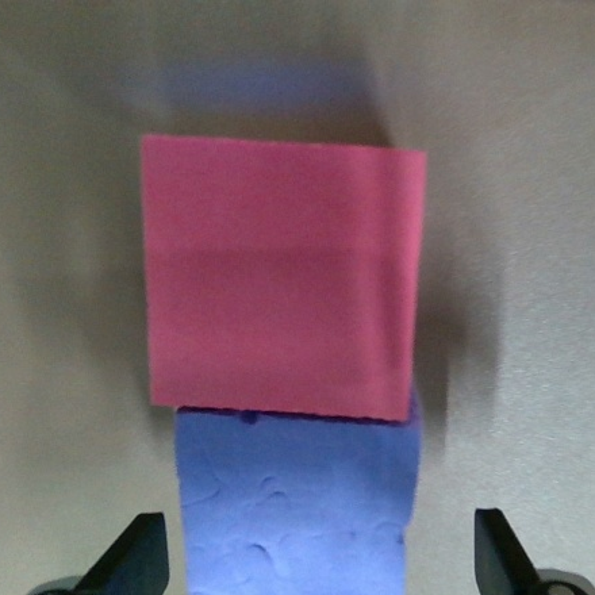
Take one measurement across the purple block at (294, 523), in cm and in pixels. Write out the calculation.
Real span ~ 5.6 cm
Edge pixels: (183, 523), (407, 523)
Apparent span = 407 - 183 = 224 px
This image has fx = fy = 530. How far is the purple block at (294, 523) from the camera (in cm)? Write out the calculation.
Depth = focal length * real span / apparent span = 530 * 5.6 / 224 = 13.2 cm
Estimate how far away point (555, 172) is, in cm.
16.2
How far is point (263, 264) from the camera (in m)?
0.11
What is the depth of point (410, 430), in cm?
12.1
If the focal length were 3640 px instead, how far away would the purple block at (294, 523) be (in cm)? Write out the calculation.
Depth = focal length * real span / apparent span = 3640 * 5.6 / 224 = 91.0 cm
